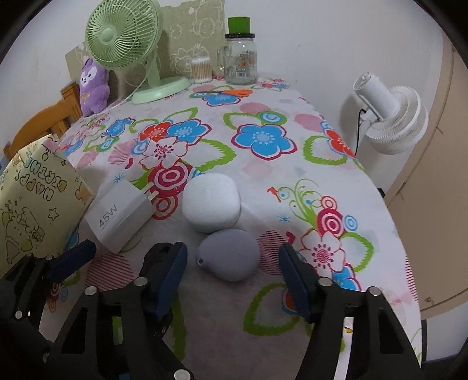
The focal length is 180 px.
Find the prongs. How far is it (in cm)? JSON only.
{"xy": [152, 194], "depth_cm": 16.8}
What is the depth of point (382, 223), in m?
0.132
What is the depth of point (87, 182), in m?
0.190
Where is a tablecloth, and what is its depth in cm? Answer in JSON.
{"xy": [292, 175], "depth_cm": 17.5}
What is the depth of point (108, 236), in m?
0.115
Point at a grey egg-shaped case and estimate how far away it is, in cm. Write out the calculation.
Pixel: (231, 253)
Edge pixels: (204, 239), (257, 268)
Size in the image = √((257 - 204)² + (268 - 239)²) = 60 px
Actual size ≈ 4.2 cm
Distance = focal length × actual size / size in the image = 180 × 4.2 / 60 = 12.6 cm
